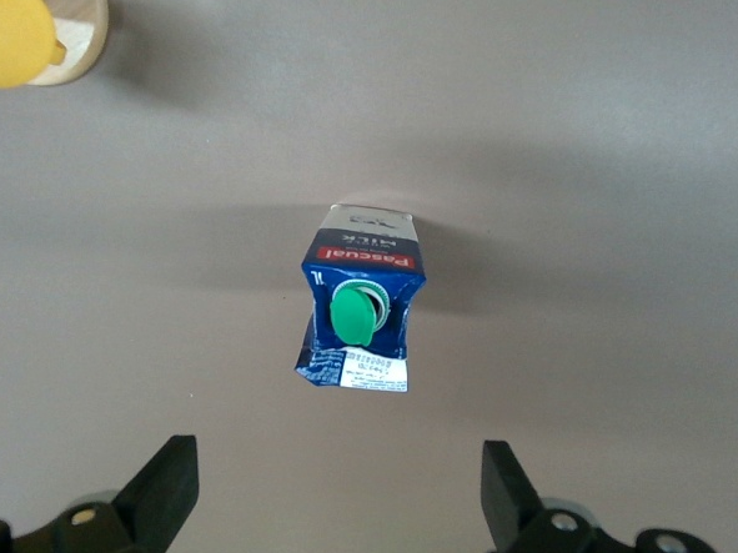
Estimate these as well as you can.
From where this photo was taken, how far away is the point at (673, 479)?
537 millimeters
I need the depth offset of the point at (369, 25) relative to the point at (322, 351), please.
127 millimeters
the depth at the point at (84, 242)?
467 millimeters
Of the two, the point at (663, 460) and the point at (526, 80), which one is farther back?
The point at (663, 460)
Report the depth value at the point at (6, 210).
458 millimeters
How far would I have to move to get from the point at (6, 210) to the point at (663, 460) in a straight line?
726 millimeters
